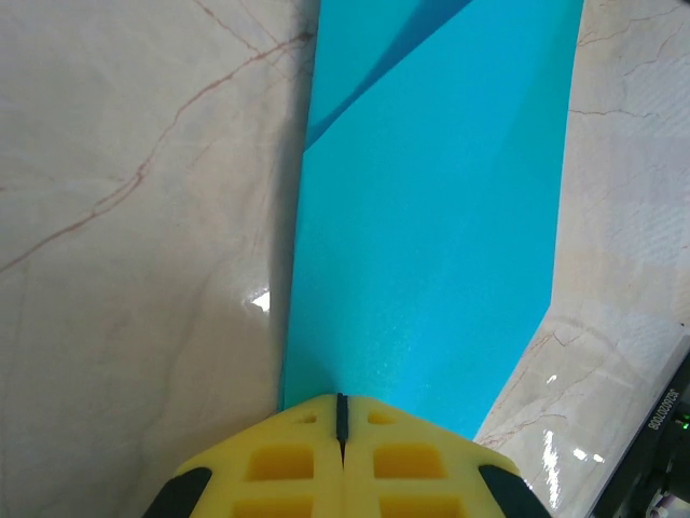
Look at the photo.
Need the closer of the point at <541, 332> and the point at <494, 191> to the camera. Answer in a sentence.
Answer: Comparing the point at <541, 332> and the point at <494, 191>, the smaller distance from the camera belongs to the point at <494, 191>.
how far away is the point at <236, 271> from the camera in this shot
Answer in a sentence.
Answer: The point at <236, 271> lies at roughly 0.07 meters from the camera.
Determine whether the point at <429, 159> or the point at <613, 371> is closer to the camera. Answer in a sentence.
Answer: The point at <429, 159> and the point at <613, 371> differ in depth, and the closer of them is the point at <429, 159>.
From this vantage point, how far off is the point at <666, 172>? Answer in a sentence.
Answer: The distance from the camera to the point at <666, 172> is 0.21 meters.
